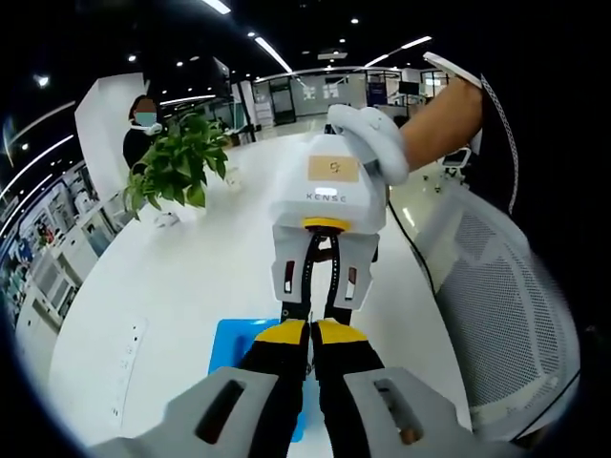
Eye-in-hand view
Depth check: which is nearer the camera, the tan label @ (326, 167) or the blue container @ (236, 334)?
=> The tan label
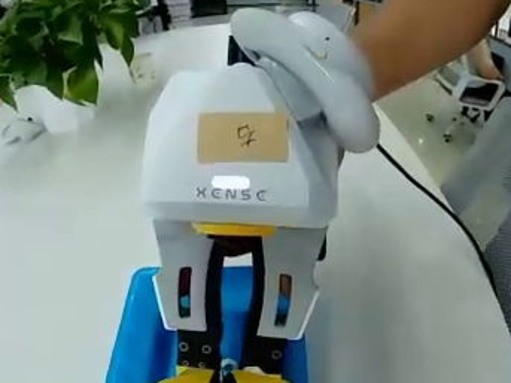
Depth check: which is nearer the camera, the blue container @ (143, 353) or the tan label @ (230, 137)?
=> The tan label
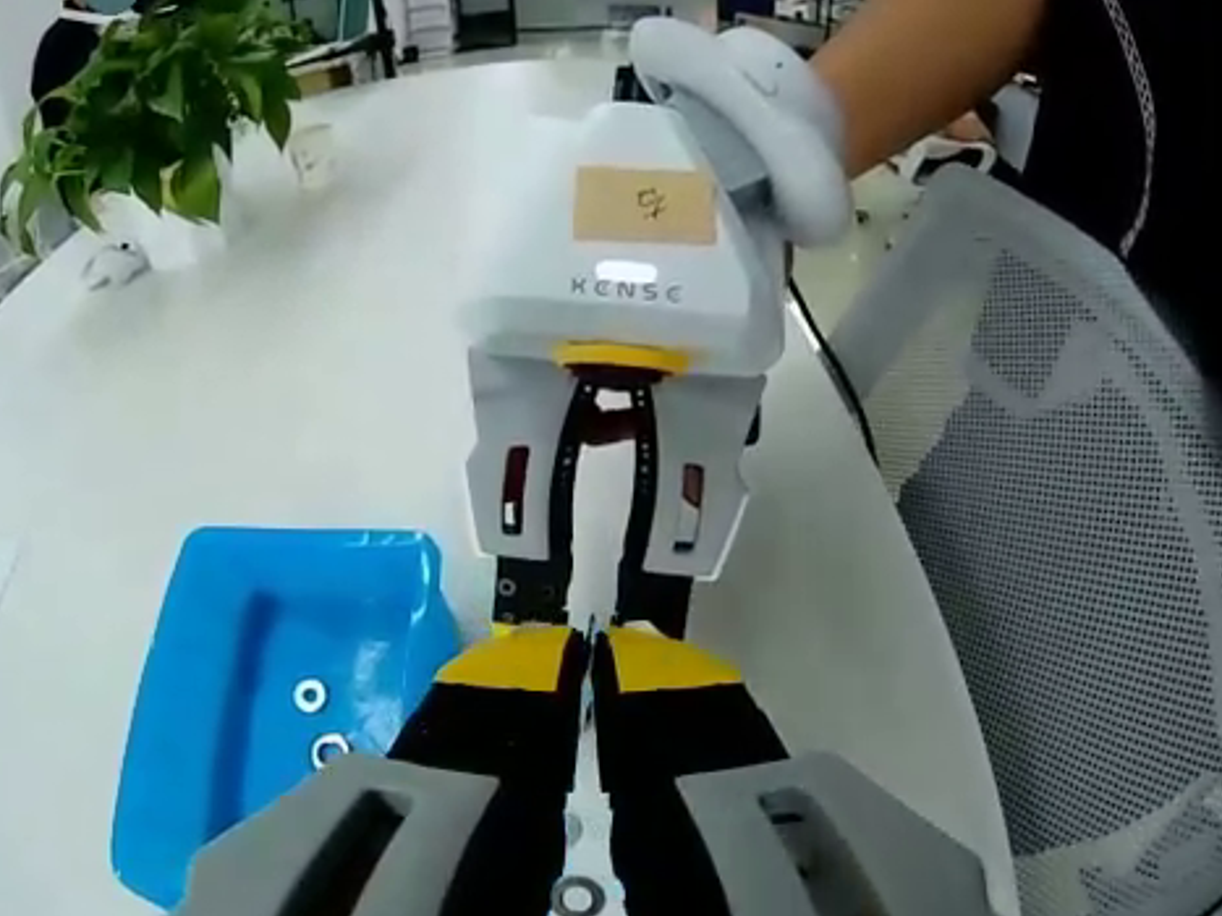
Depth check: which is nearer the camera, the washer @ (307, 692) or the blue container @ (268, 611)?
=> The washer
